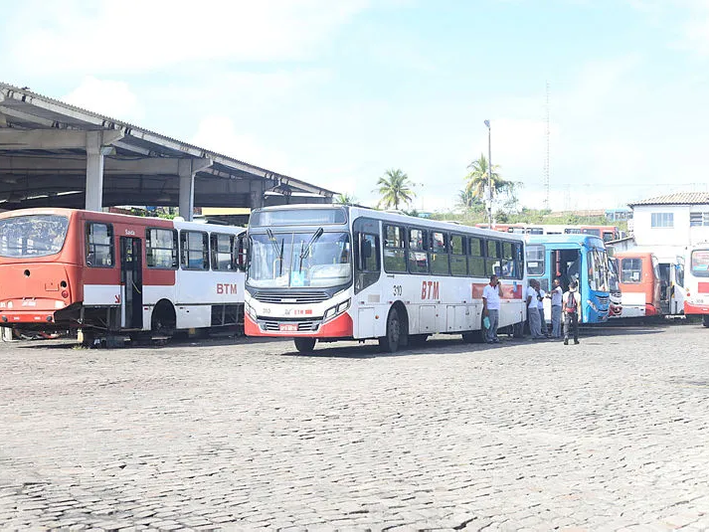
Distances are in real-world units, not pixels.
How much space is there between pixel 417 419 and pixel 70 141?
997 inches

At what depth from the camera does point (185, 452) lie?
8429 mm

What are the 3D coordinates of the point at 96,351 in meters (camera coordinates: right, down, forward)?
(-5.61, 1.86, 21.85)

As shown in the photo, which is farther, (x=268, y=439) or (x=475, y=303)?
(x=475, y=303)

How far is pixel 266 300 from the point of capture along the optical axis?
19.9 m

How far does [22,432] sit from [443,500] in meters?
4.70

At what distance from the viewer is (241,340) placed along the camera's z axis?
27.1 metres

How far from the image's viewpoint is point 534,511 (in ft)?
21.0

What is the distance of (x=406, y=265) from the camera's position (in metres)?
22.1

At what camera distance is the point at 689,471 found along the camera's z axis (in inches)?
309

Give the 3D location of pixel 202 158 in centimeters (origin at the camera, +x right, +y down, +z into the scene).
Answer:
(-578, -408, 3818)

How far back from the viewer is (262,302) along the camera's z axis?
20.0 m

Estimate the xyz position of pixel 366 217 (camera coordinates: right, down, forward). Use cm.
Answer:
(24, -100, 2060)

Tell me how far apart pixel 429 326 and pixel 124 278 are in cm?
716

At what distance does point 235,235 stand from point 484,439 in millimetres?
19521

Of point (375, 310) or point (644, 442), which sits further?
point (375, 310)

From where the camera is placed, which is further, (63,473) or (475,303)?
(475,303)

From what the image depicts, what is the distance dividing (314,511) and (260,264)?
14.1 meters

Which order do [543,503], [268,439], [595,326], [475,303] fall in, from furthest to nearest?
[595,326] > [475,303] > [268,439] > [543,503]

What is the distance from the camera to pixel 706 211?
71.2 metres

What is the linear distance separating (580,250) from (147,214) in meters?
33.8

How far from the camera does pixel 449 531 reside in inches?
230

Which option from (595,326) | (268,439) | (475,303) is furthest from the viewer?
(595,326)
